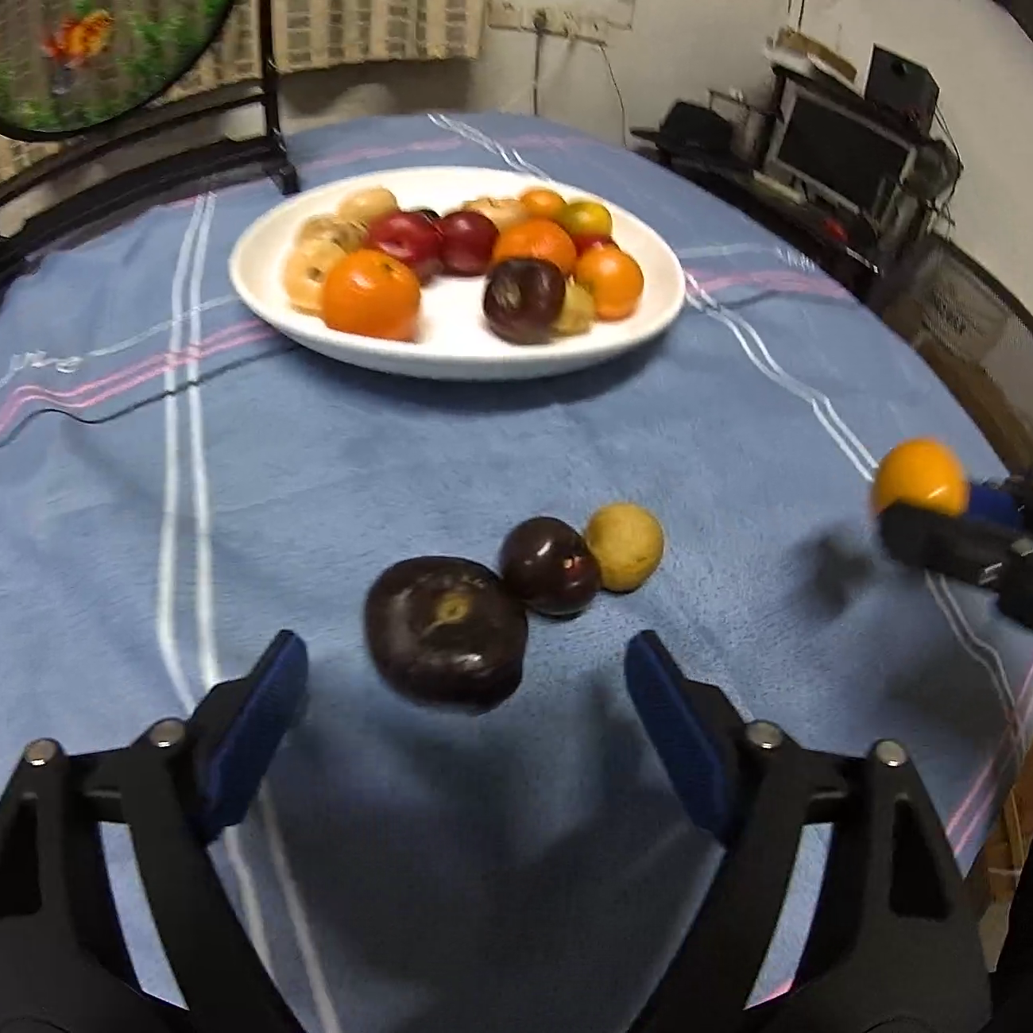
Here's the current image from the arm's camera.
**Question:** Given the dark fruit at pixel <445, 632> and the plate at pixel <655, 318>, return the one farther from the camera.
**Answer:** plate

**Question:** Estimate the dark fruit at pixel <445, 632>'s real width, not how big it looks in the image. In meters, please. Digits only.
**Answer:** 0.04

